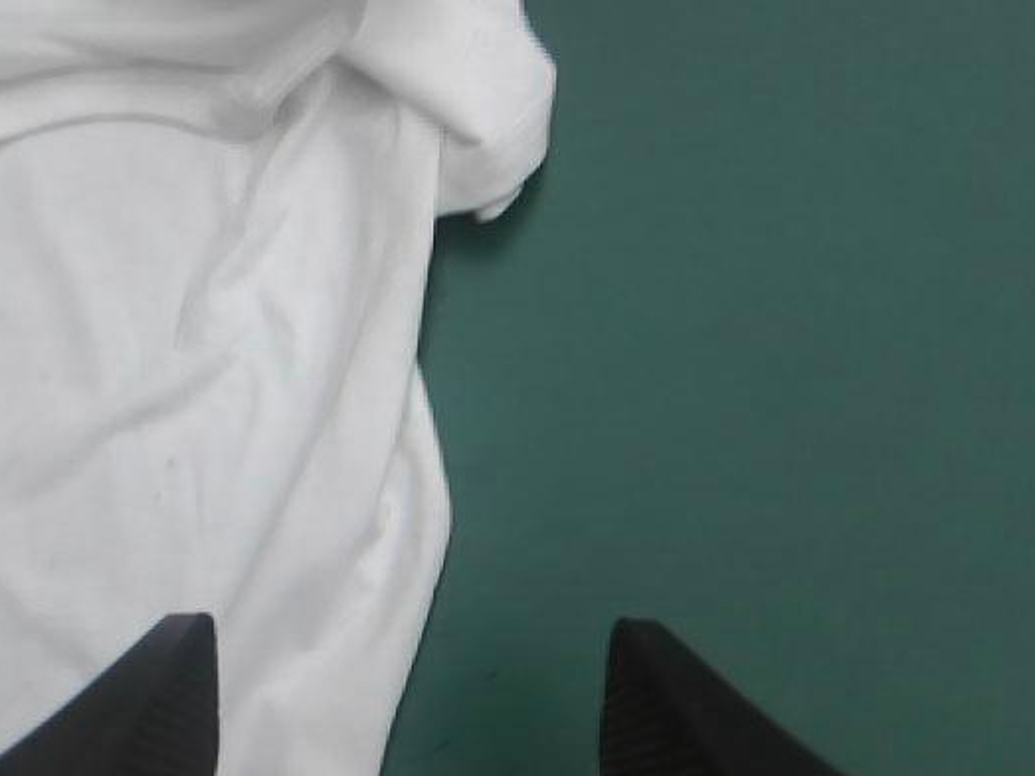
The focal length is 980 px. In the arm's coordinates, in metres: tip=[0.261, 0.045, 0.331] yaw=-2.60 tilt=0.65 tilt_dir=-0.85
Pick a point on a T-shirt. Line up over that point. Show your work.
T-shirt: at (99, 248)
Where the gripper would land: (484, 697)
Error right in the image ~ -0.161 m
Error up in the image ~ 0.180 m
Image right, in the arm's axes = (cos(yaw), sin(yaw)) = (cos(-2.60), sin(-2.60)) = (-0.857, -0.516)
Image up, in the arm's axes = (-sin(yaw), cos(yaw)) = (0.516, -0.857)
Move = error right * image right + error up * image up = -0.161 * (-0.857, -0.516) + 0.180 * (0.516, -0.857) = (0.231, -0.071) m
Goal = tip + move = (0.261, 0.045) + (0.231, -0.071) = (0.492, -0.026) m
Distance to move = sqrt(0.231**2 + (-0.071)**2) = 0.242 m
Lined up before the move (within 0.02 m)? 0.242 >= 0.02, so no
